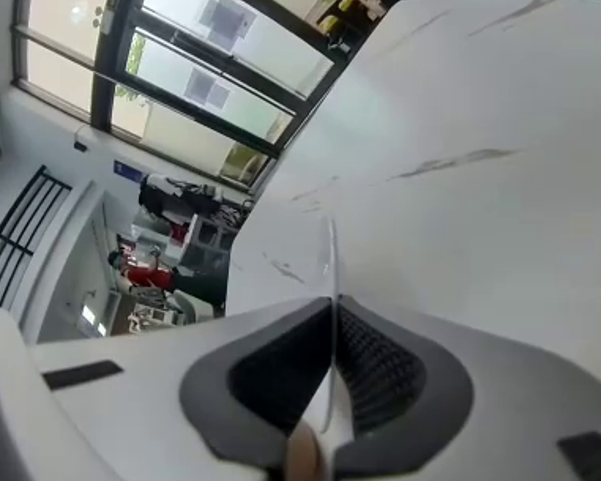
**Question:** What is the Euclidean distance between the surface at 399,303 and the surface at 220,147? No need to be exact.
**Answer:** Close to 3.5 metres.

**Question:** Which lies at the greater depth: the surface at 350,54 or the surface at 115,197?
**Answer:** The surface at 115,197.

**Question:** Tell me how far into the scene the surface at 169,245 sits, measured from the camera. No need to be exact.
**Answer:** The surface at 169,245 sits about 3.9 metres away.

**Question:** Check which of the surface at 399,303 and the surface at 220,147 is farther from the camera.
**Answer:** Farther: the surface at 220,147

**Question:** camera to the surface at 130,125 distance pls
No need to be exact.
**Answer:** Close to 2.8 metres.

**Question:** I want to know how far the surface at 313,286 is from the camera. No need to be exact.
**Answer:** Looks like 0.3 metres.

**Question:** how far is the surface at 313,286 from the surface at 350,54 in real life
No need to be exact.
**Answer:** Approximately 2.7 metres.

